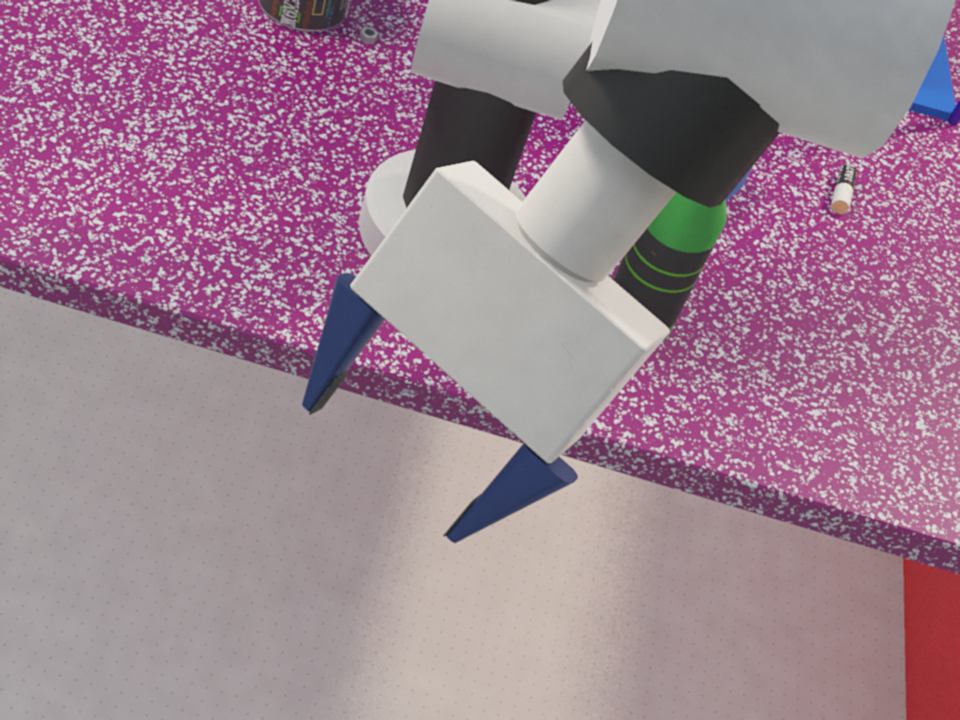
Question: Distance between the battery at (844, 189) and the nut at (368, 35) please
In feet, please.
Answer: ~1.3 feet

Question: What's the z-distance of the nut at (368, 35) from the camera? In feet, please.
Answer: ~4.1 feet

Question: Figure out whether the surface at (642, 663) or the battery at (844, 189) is nearer the camera.
Answer: The battery at (844, 189)

Question: Depth to the surface at (752, 267), please. In feet, please.
Answer: ~3.8 feet

Question: Give me the range from the camera to the surface at (917, 692). In feet, please.
Answer: ~6.2 feet

Question: What's the camera depth reading for the surface at (634, 13)? In feet, please.
Answer: ~1.6 feet

